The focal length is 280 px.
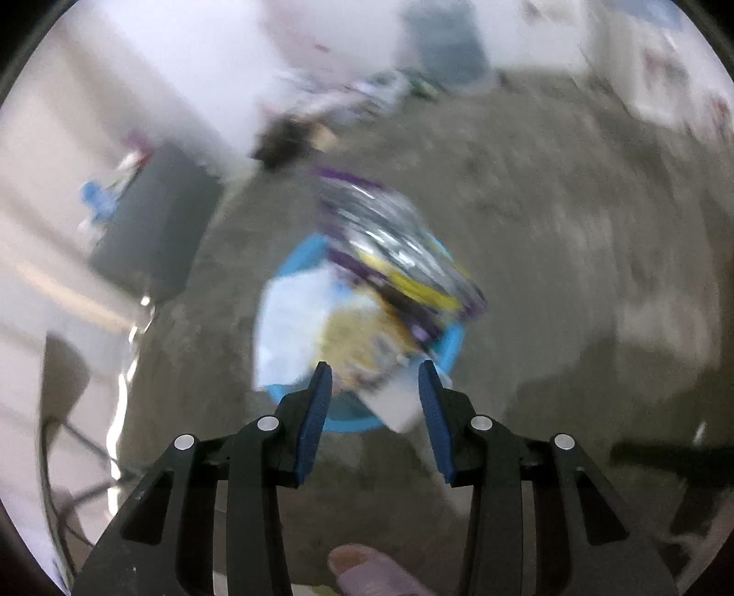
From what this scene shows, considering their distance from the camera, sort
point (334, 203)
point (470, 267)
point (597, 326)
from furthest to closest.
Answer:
point (470, 267) > point (597, 326) > point (334, 203)

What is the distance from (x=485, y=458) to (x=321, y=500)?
0.491 m

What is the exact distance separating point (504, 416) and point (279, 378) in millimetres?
327

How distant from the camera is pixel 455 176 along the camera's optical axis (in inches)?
23.54

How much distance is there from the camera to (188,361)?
72.2 cm

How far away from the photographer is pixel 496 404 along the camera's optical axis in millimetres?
389

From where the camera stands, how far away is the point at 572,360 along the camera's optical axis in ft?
1.177

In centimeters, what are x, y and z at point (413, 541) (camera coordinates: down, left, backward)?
(38.7, -6.6, -34.0)

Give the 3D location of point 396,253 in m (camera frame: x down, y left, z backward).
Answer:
(-0.035, -0.017, -0.200)

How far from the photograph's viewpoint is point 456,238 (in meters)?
0.529

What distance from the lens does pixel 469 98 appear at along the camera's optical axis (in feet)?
2.350

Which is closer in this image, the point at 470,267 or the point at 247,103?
the point at 470,267

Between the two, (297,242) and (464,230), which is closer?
(464,230)

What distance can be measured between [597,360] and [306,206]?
78.3 centimetres

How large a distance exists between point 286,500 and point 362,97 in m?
1.137

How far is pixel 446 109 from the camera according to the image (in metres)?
0.728

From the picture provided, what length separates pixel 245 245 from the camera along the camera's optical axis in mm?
824
